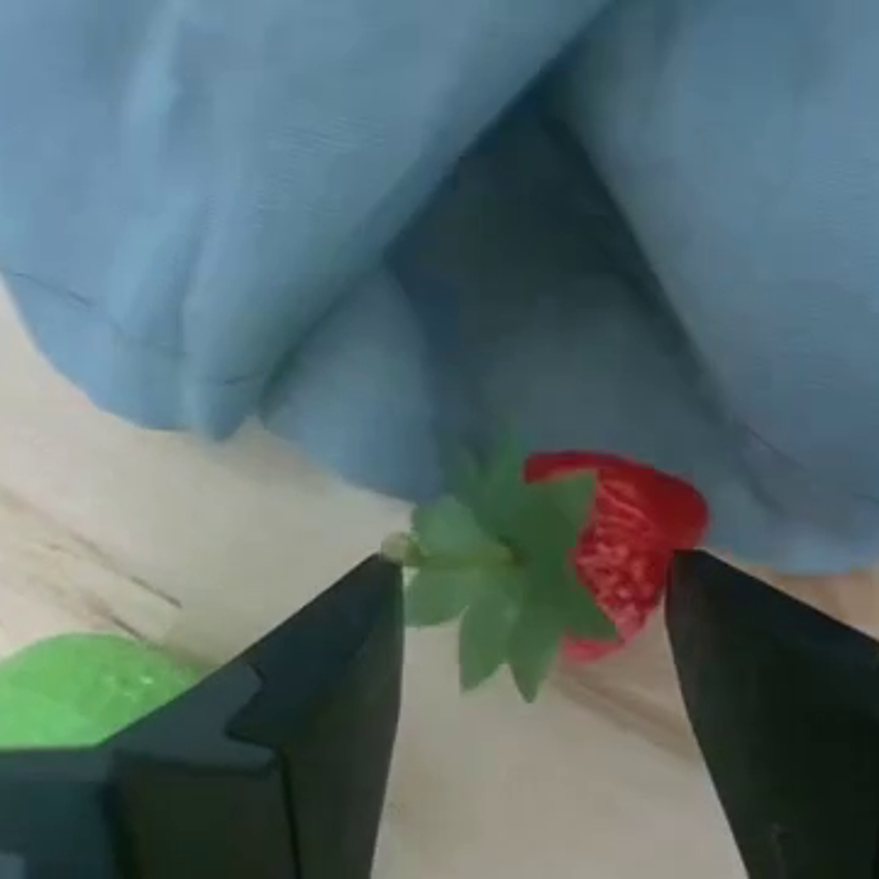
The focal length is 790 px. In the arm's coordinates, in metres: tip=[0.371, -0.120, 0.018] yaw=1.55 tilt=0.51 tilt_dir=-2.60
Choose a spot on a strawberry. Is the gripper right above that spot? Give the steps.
Strawberry: pixel (604, 555)
Spot straight below the gripper: (547, 576)
Offset right in the picture ≈ 0.008 m
Offset up in the picture ≈ 0.003 m
Picture right, in the arm's axes = (cos(yaw), sin(yaw)) = (cos(1.55), sin(1.55)) = (0.021, 1.000)
Picture up, in the arm's axes = (-sin(yaw), cos(yaw)) = (-1.000, 0.021)
Move = offset right · picture right + offset up · picture up = 0.008 · (0.021, 1.000) + 0.003 · (-1.000, 0.021) = (-0.003, 0.008) m
Target = tip + move = (0.371, -0.120) + (-0.003, 0.008) = (0.368, -0.112) m
Distance to move = √((-0.003)² + 0.008²) = 0.009 m
Lined up (within 0.02 m)? 0.009 < 0.02, so yes
